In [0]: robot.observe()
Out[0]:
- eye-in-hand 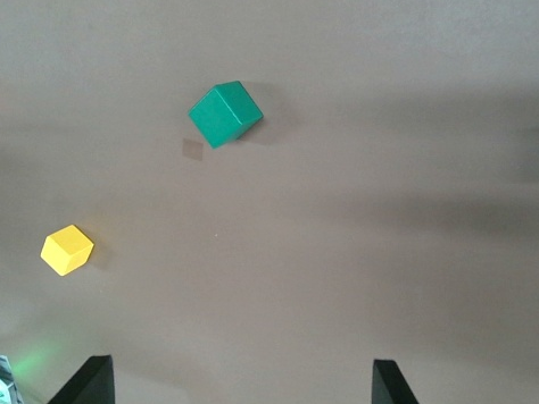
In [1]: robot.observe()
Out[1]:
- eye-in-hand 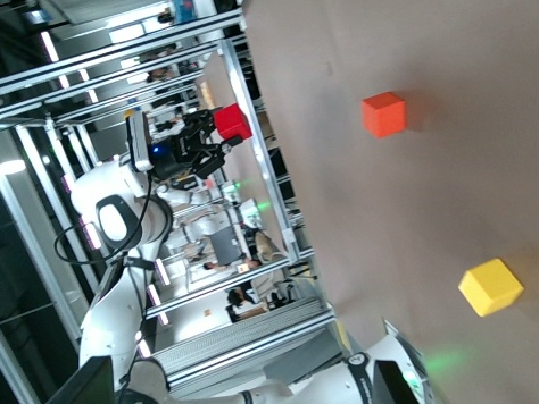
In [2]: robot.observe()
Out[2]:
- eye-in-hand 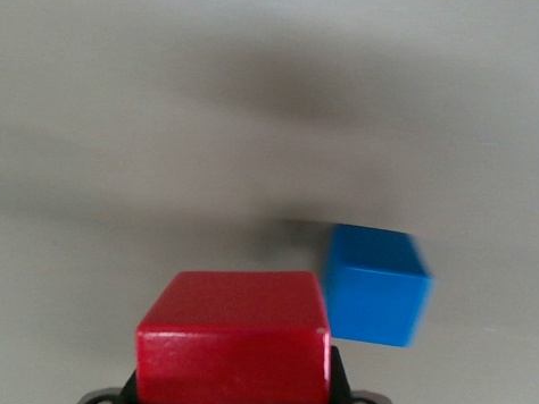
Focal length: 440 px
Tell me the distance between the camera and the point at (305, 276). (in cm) approximately 15.6 cm
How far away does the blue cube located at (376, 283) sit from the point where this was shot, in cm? approximately 23.1 cm
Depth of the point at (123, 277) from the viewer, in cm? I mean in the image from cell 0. approximately 69.1 cm
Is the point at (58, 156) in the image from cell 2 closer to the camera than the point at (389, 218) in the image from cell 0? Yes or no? yes
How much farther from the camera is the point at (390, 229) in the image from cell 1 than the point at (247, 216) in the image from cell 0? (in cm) 35.1 cm
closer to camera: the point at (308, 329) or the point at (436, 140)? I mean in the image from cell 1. the point at (436, 140)
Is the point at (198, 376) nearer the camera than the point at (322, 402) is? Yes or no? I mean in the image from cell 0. no
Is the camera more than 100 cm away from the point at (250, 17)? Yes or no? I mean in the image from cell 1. yes
